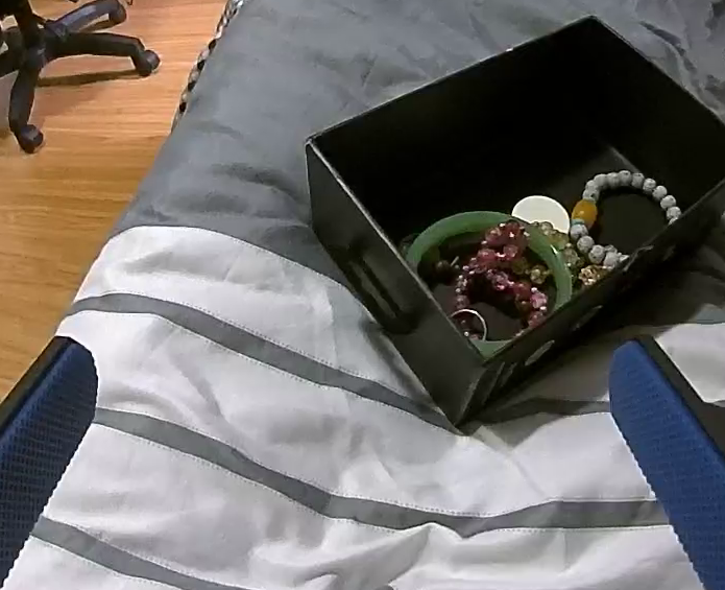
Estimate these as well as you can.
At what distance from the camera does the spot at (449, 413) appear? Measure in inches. around 10.0 inches
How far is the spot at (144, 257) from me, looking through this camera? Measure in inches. around 10.9 inches
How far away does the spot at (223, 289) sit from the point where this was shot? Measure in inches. around 10.6 inches
